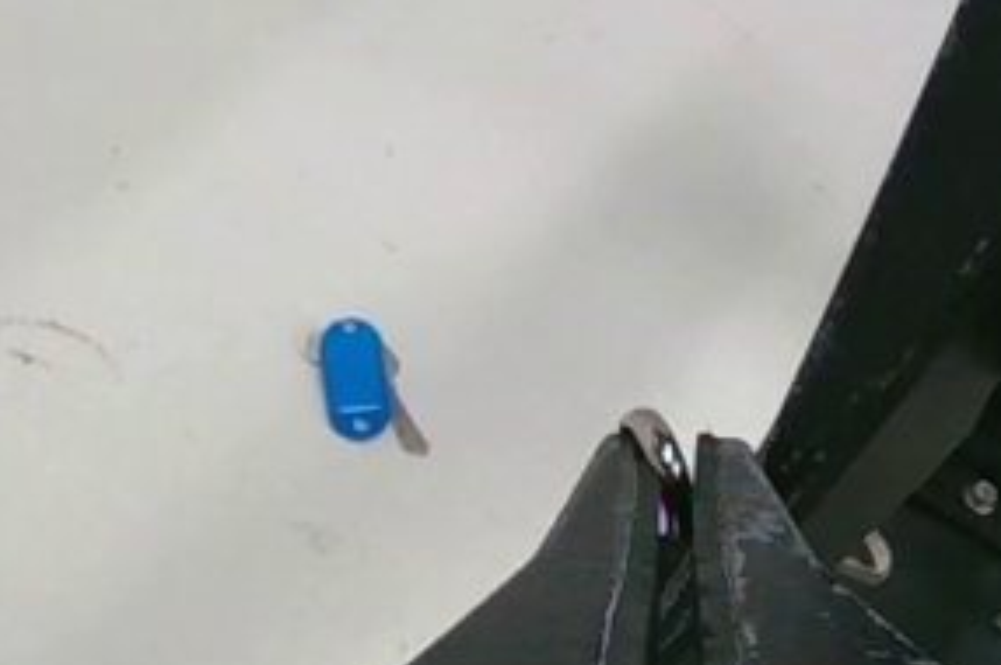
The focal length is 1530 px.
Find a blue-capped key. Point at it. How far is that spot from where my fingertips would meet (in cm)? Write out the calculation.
Where the fingertips would meet: pixel (693, 474), depth ≈ 14.9 cm
Blue-capped key: pixel (358, 379), depth ≈ 54.4 cm
Forward = object depth - fingertip depth = 54.4 - 14.9 = 39.5 cm
Right of the fingertips ≈ -12.3 cm
Down from the fingertips ≈ 1.5 cm
Total distance = √(forward² + right² + down²) = √(39.5² + (-12.3)² + 1.5²) = 41.4 cm
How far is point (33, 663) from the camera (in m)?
0.454
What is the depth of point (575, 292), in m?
0.614
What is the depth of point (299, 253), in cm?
57.8
